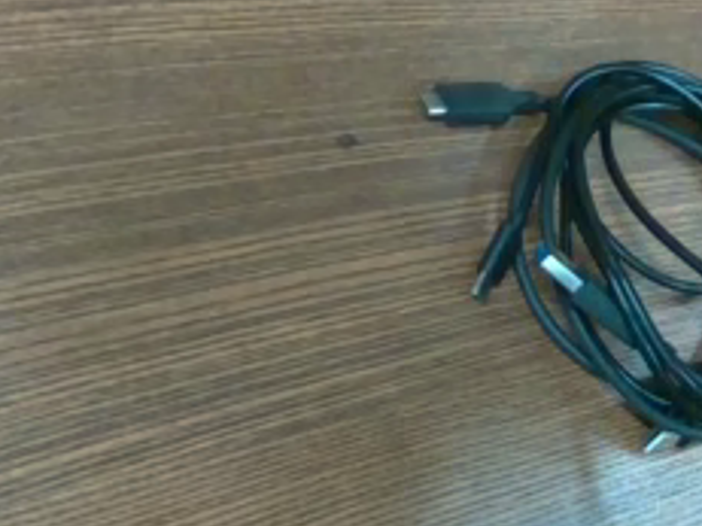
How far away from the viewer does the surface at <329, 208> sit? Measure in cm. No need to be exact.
27 cm.
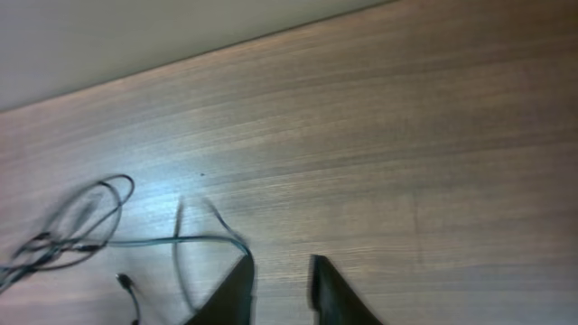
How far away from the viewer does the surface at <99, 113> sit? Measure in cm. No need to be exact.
54 cm.
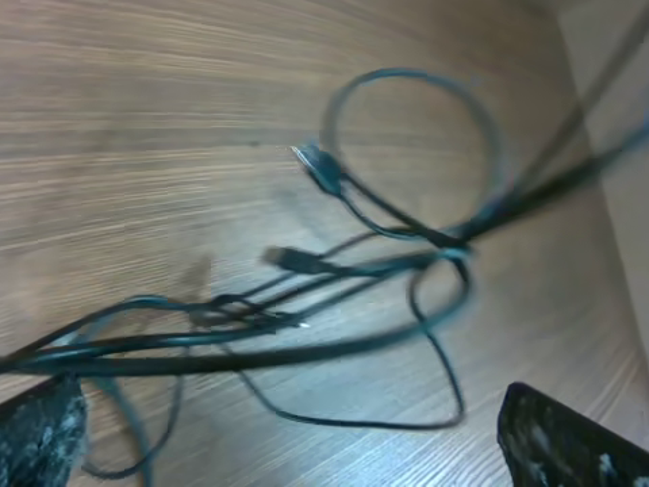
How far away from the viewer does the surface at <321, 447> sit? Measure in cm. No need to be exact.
31 cm.
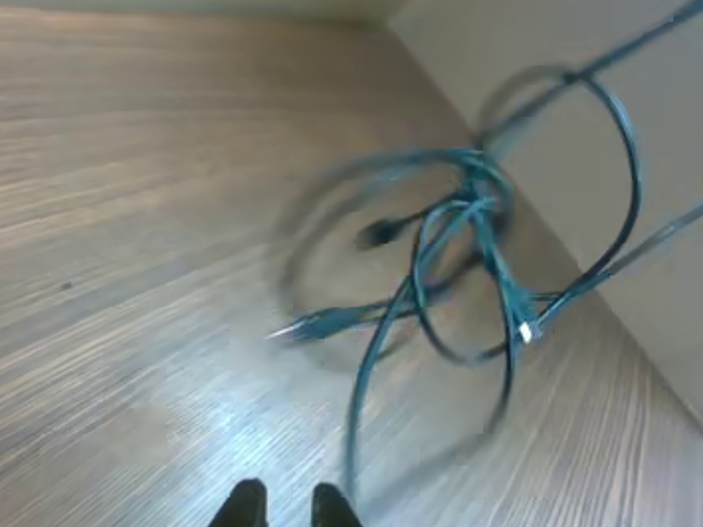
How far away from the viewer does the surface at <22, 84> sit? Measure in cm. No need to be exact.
40 cm.
